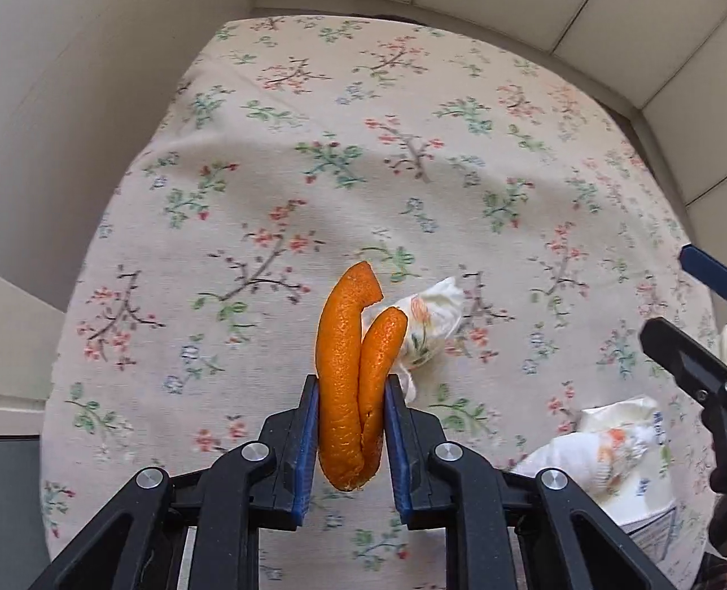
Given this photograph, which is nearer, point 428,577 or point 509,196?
point 428,577

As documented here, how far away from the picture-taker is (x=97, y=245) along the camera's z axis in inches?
6.60

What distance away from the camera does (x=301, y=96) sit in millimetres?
217

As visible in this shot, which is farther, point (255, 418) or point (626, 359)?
point (626, 359)

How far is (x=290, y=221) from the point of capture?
0.19 m

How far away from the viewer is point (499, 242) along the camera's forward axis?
0.710 feet

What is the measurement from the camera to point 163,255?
0.570 feet

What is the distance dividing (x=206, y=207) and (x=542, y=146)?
0.26 metres

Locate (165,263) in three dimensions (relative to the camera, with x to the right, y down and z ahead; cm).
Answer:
(-11.1, -1.8, 17.3)

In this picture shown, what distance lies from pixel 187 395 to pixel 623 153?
483 mm

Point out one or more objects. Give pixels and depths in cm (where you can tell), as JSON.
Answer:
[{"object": "tissue pack", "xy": [631, 474]}, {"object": "crumpled stained tissue", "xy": [427, 321], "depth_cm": 15.7}]

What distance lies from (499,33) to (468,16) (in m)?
0.11

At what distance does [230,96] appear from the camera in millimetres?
205

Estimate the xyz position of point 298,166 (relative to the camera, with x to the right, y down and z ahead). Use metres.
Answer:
(-0.037, -0.075, 0.191)

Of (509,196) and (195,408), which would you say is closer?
(195,408)

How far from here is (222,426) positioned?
0.507 ft

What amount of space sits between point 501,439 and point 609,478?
0.238 ft

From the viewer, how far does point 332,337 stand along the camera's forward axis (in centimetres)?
11.7
